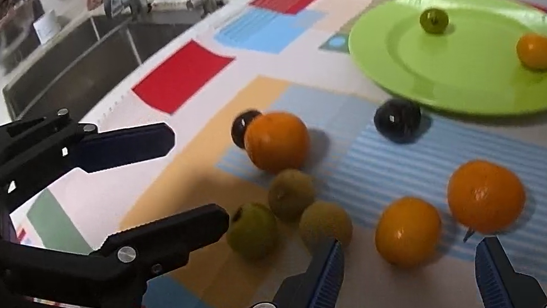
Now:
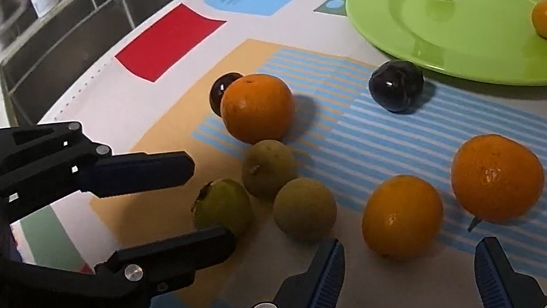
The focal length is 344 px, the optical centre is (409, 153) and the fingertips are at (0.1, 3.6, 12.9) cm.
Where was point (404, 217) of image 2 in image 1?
[409, 231]
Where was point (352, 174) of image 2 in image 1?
[363, 197]
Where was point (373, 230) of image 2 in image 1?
[383, 242]
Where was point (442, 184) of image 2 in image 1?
[440, 203]
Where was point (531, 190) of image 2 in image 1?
[515, 205]
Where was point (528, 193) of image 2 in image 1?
[512, 208]
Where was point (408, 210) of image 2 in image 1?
[412, 224]
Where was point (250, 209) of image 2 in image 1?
[275, 228]
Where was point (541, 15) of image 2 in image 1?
[524, 48]
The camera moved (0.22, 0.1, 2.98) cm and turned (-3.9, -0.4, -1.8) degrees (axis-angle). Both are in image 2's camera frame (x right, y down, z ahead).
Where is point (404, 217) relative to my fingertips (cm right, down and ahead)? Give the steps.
Same point in image 1: (409, 231)
Lens distortion: small
With the camera's turn undone = (409, 231) rotated by (3.9, 0.4, 1.8) degrees = (409, 207)
Parallax in y = 207 - 217 = -10 px
Pixels from centre = 207 - 153 = 54 px
Depth = (focal length · move down - pixels from centre · move ahead) / parallax = (344 · 0.1 - 54 · 2.98) / (-10) = (34.4 - 160.92) / (-10) = -126.52 / (-10) = 12.7 cm
Right of the camera = (x - centre x) · depth / focal length = (404 - 409) · 12.7 / 344 = -0.2 cm
Down from the camera = (y - centre y) · depth / focal length = (217 - 153) · 12.7 / 344 = 2.4 cm
From the fingertips = (right, down, depth) - fingertips = (-0.2, 2.4, 12.7) - (0.1, 3.6, 12.9) = (-0.3, -1.2, -0.2) cm
Between the fingers? maybe
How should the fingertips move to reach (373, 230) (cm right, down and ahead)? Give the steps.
Same point in image 1: (383, 242)
Lens distortion: small
With the camera's turn undone = (383, 242) rotated by (3.9, 0.4, 1.8) degrees = (383, 217)
Parallax in y = 217 - 230 = -13 px
Pixels from centre = 217 - 153 = 64 px
Depth = (focal length · move down - pixels from centre · move ahead) / parallax = (344 · 0.1 - 64 · 2.98) / (-13) = (34.4 - 190.72) / (-13) = -156.32 / (-13) = 12.0 cm
Right of the camera = (x - centre x) · depth / focal length = (373 - 409) · 12.0 / 344 = -1.3 cm
Down from the camera = (y - centre y) · depth / focal length = (230 - 153) · 12.0 / 344 = 2.7 cm
From the fingertips = (right, down, depth) - fingertips = (-1.3, 2.7, 12.0) - (0.1, 3.6, 12.9) = (-1.4, -0.9, -0.9) cm
Between the fingers? maybe
